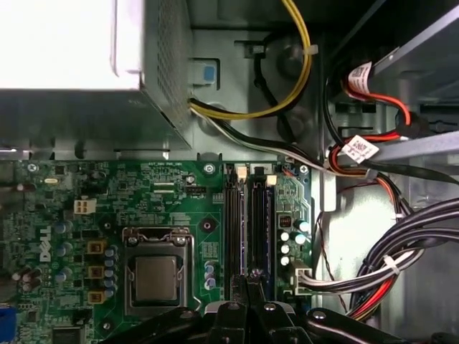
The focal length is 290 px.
Q: Is the breadth of the processor socket smaller than 5 cm? Yes or no?
A: Yes.
Q: Depth reading at the green circuit board? Roughly is fine. Answer in a sentence.
A: Measured from the camera, the green circuit board is 21 cm away.
Q: Need depth of the processor socket from the camera. Roughly is fine. Answer in a sentence.
A: From the viewpoint of this photo, the processor socket is 21 cm away.
